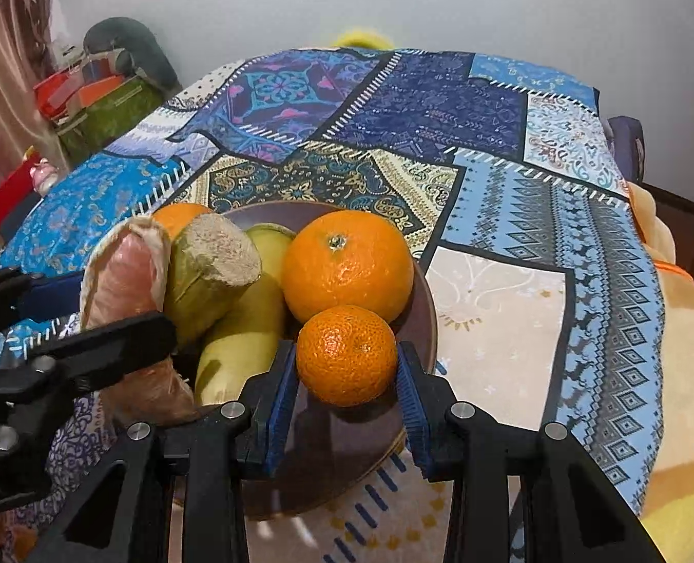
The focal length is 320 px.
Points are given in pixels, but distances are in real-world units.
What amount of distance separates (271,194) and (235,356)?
17.3 centimetres

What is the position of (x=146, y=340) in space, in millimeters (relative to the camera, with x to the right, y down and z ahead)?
(-64, 19, 86)

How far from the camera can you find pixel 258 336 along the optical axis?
0.135 meters

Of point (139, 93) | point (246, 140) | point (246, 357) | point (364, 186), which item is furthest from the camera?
point (139, 93)

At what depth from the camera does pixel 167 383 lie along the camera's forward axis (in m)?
0.117

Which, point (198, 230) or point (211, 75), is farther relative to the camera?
point (211, 75)

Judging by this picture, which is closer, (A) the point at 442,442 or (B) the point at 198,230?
(A) the point at 442,442

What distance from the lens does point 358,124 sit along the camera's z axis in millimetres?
321

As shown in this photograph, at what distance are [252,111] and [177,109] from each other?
148mm

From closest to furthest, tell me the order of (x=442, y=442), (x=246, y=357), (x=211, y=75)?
(x=442, y=442), (x=246, y=357), (x=211, y=75)

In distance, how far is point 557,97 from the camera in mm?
281

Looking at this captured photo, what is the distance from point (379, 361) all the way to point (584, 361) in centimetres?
12.4

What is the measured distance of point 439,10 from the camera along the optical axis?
2.500 feet

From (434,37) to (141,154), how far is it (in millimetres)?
1060

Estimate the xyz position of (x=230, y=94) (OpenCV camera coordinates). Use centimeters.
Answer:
(-14.8, -23.7, 33.2)

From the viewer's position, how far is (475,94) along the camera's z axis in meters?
0.310

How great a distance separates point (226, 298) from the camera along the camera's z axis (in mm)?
115

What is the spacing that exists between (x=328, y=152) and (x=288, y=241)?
0.157 m

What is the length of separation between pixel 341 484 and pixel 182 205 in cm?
16.3

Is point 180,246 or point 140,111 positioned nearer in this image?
point 180,246

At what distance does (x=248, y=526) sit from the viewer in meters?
0.107

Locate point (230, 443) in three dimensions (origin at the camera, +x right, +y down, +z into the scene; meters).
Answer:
(-0.028, 0.040, 0.067)

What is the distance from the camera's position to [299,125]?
32.8 centimetres
